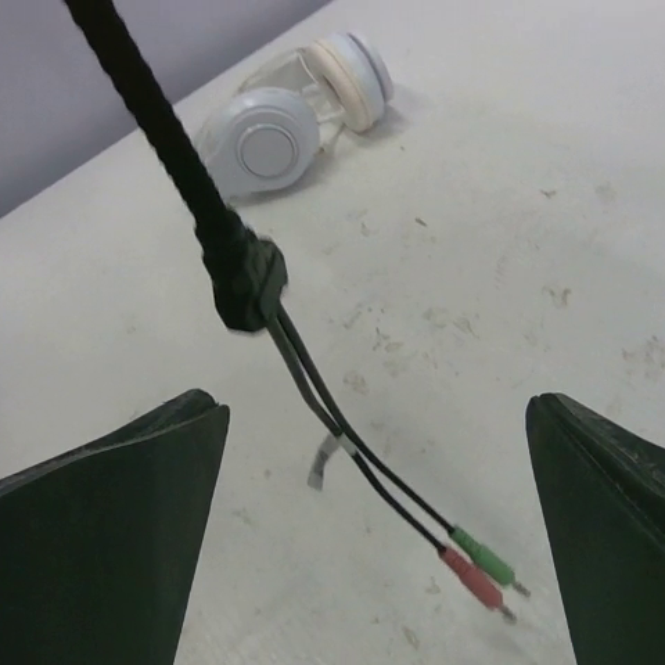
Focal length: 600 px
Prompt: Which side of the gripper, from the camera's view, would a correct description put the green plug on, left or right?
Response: Right.

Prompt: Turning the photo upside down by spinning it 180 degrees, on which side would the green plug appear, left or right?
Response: Left.

